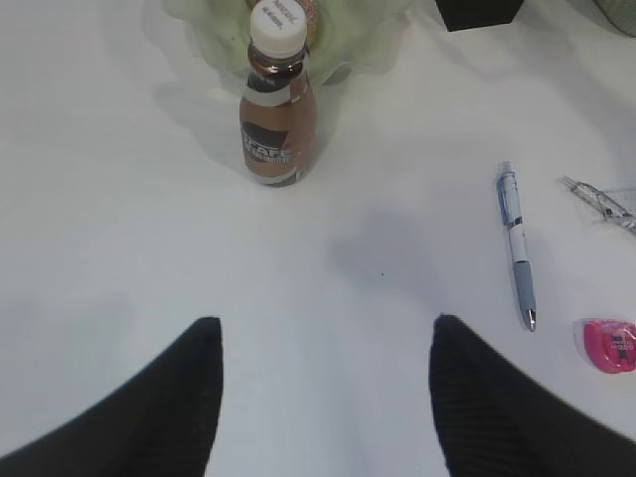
Input: Between the spot at pixel (13, 94) and the spot at pixel (71, 321), which is nearer the lens?
Output: the spot at pixel (71, 321)
Input: What is the depth value of the spot at pixel (213, 292)? Roughly is fine.
Output: 38 centimetres
Input: distance camera the spot at pixel (386, 182)
Roughly is fine.
Output: 43 centimetres
